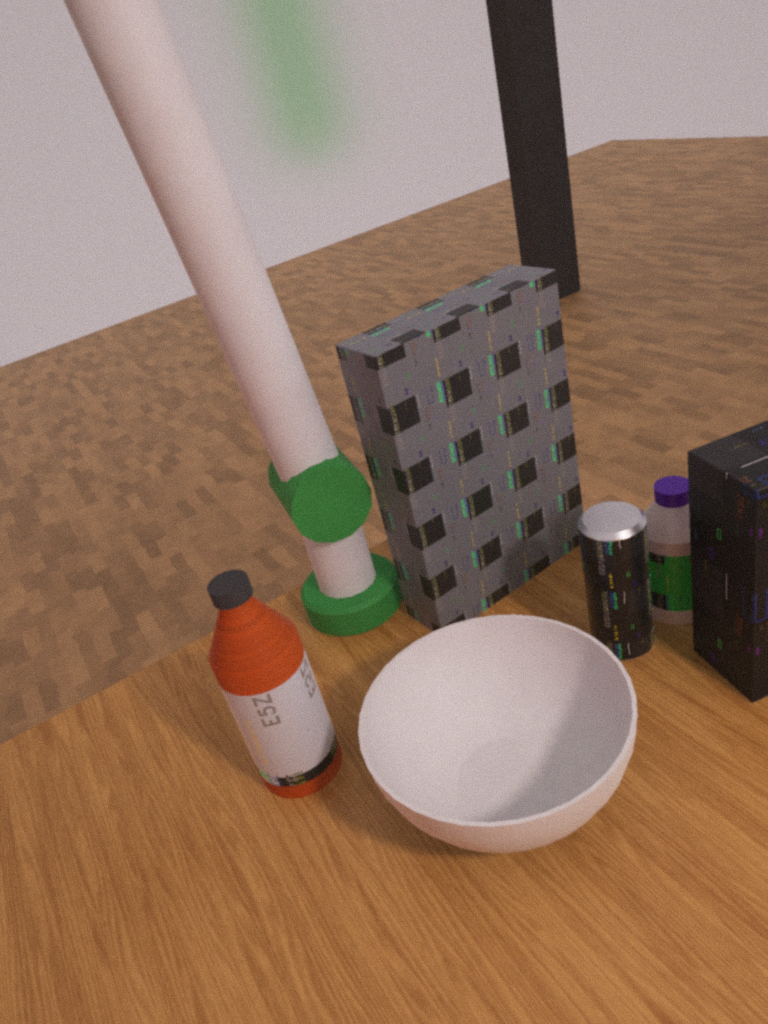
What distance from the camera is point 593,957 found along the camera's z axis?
1.573 ft

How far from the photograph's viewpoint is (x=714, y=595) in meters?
0.604

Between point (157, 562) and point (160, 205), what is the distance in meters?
1.778

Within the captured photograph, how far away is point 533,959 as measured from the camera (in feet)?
1.595

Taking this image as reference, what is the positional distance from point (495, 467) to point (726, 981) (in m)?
0.418

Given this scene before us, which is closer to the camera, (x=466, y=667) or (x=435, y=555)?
(x=466, y=667)

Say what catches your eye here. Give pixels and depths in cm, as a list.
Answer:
- box [469, 440]: 68.8 cm
- can [617, 577]: 62.5 cm

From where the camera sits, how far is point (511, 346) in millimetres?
681

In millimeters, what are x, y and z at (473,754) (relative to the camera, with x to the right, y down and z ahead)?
(71, 191, 624)

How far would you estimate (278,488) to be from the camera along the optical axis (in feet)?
2.428

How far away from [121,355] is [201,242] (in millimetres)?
3808

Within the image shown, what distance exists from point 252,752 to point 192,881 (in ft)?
0.329

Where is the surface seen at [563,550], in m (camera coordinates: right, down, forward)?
(0.185, 0.040, 0.813)

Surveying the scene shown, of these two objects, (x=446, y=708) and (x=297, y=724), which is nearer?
(x=297, y=724)

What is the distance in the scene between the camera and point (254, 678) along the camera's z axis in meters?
0.564

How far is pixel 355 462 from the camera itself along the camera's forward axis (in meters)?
2.508

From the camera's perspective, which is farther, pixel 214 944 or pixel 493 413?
pixel 493 413

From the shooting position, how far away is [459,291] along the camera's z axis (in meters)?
0.691
